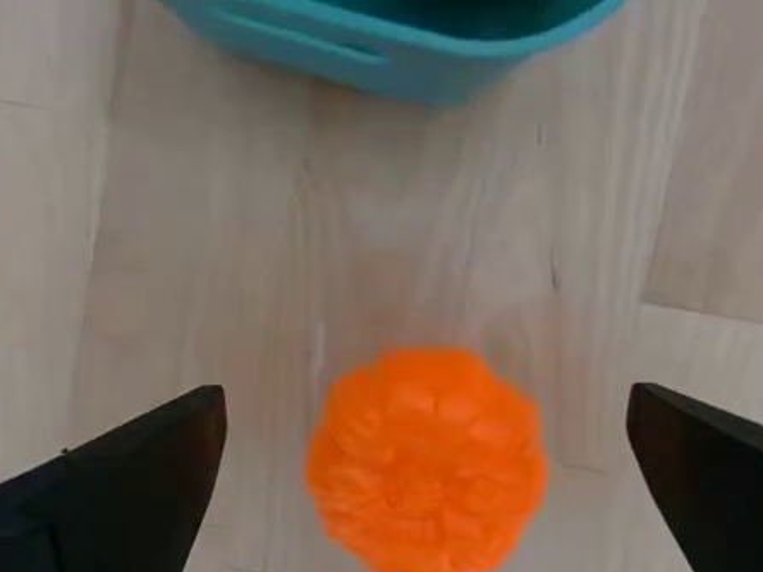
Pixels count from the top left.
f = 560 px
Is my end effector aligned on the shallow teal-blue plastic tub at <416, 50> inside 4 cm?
No.
